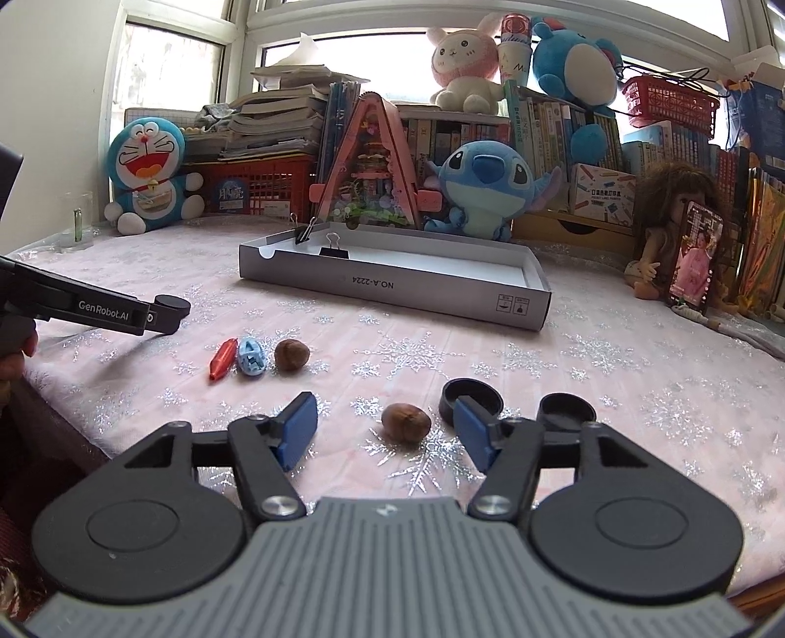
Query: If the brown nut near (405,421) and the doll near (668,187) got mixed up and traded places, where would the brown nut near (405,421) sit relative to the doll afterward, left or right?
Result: right
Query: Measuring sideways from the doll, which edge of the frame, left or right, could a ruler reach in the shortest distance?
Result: right
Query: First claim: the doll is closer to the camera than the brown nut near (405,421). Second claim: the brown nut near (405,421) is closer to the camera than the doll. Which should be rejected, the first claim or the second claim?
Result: the first claim
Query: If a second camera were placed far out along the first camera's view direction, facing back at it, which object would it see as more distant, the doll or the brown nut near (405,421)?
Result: the brown nut
